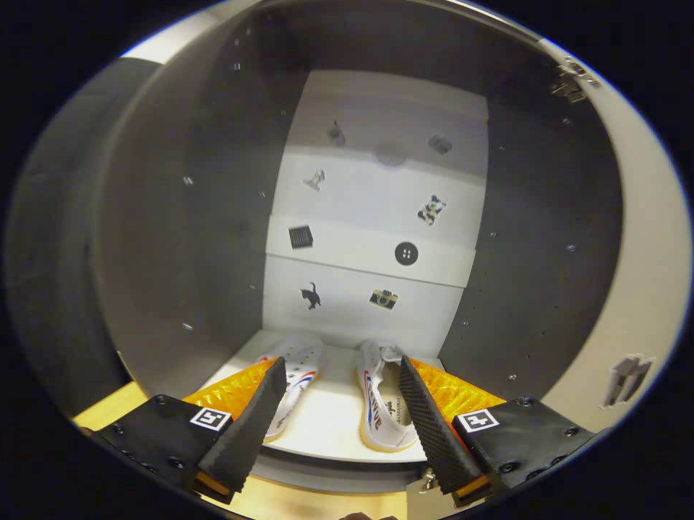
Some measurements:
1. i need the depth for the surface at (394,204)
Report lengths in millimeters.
355
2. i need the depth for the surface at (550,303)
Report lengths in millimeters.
156
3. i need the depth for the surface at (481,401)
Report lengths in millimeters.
80
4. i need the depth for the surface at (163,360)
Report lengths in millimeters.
150
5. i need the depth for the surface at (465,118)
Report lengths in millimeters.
313
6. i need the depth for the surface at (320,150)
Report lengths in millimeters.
352
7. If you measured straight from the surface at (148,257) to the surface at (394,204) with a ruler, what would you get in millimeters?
330
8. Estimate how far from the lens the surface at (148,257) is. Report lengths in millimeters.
137
